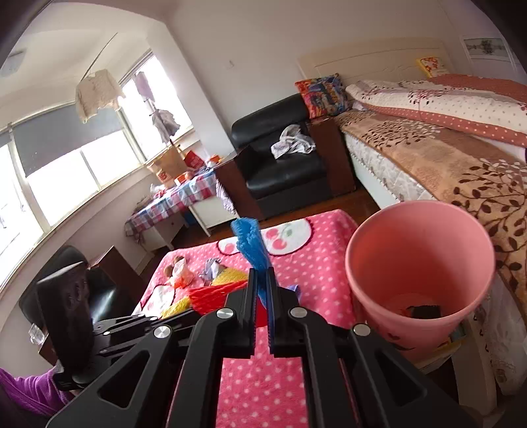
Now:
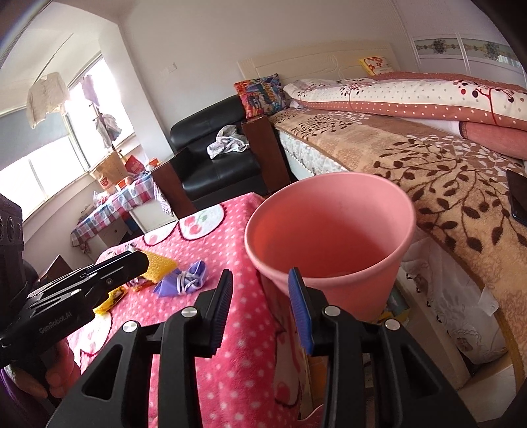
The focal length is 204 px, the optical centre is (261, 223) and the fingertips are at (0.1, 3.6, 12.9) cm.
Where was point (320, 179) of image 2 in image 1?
[411, 205]
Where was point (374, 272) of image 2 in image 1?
[462, 315]
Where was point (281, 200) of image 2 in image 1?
[375, 225]
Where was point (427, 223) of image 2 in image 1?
[498, 261]
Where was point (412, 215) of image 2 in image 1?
[492, 259]
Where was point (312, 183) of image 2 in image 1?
[404, 209]
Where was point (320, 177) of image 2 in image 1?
[411, 204]
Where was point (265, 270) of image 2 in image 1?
[365, 301]
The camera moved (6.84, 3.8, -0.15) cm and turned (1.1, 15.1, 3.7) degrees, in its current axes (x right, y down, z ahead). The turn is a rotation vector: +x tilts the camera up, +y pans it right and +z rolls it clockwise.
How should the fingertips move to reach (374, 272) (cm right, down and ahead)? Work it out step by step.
Same point in image 1: (462, 315)
Lens distortion: too large to triangulate
Depth ≈ 15.3 cm
Right of the camera ≈ 9.8 cm
Down from the camera ≈ 4.2 cm
Offset = (right, down, depth) - fingertips = (9.8, 4.2, 15.3) - (0.1, 3.6, 12.9) = (9.7, 0.6, 2.4) cm
Between the fingers? no
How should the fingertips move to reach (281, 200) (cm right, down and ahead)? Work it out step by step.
Same point in image 1: (375, 225)
Lens distortion: too large to triangulate
Depth ≈ 33.2 cm
Right of the camera = (x - centre x) · depth / focal length = (281 - 261) · 33.2 / 204 = 3.3 cm
Down from the camera = (y - centre y) · depth / focal length = (200 - 223) · 33.2 / 204 = -3.7 cm
Offset = (right, down, depth) - fingertips = (3.3, -3.7, 33.2) - (0.1, 3.6, 12.9) = (3.2, -7.3, 20.3) cm
Between the fingers? no
